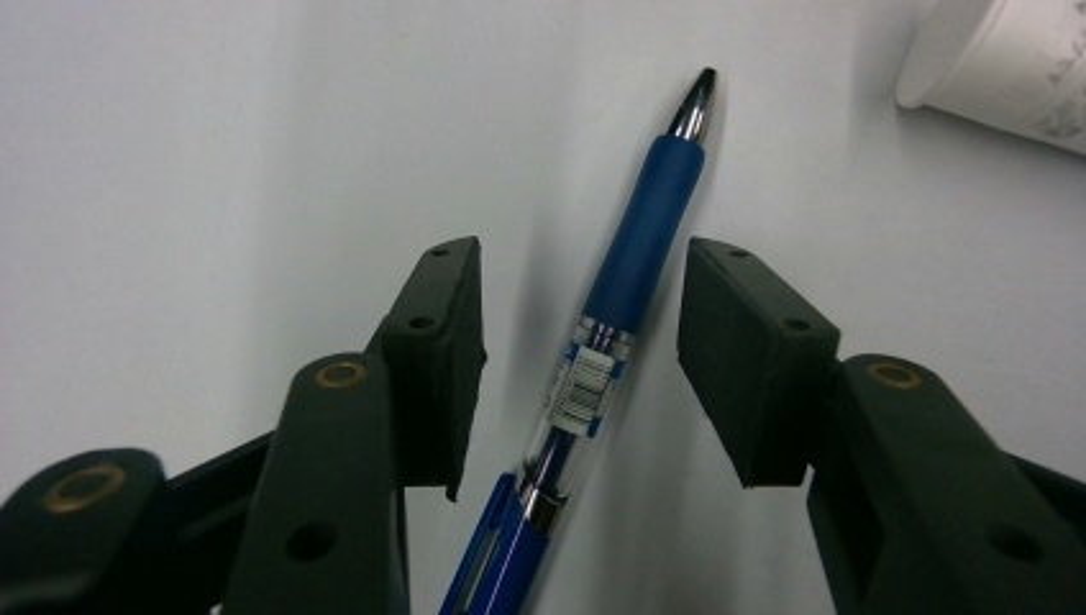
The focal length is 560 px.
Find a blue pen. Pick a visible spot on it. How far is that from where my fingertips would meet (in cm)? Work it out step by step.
Where the fingertips would meet: at (567, 283), depth ~ 10.8 cm
Blue pen: at (503, 557), depth ~ 11.4 cm
Ahead = object depth - fingertip depth = 11.4 - 10.8 = 0.6 cm
Right of the fingertips ~ -1.3 cm
Down from the fingertips ~ 5.6 cm
Total distance = sqrt(ahead**2 + right**2 + down**2) = sqrt(0.6**2 + (-1.3)**2 + 5.6**2) = 5.8 cm
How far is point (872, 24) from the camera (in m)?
0.113
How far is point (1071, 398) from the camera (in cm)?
10.7
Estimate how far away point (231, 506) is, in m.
0.067
